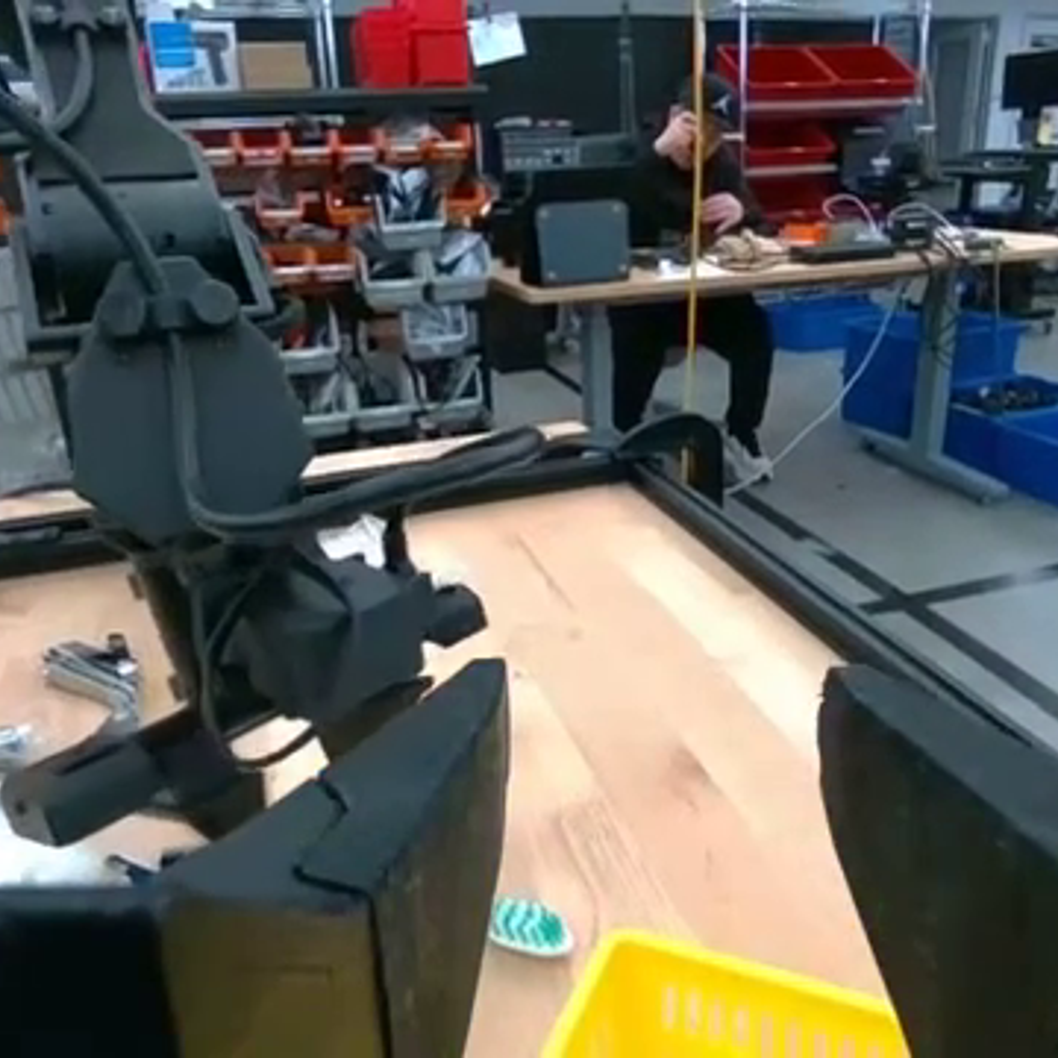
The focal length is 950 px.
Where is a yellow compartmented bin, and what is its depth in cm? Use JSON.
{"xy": [674, 1000], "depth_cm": 27.2}
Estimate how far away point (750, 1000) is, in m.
0.263
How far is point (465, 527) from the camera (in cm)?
72.4
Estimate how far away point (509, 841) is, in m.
0.401
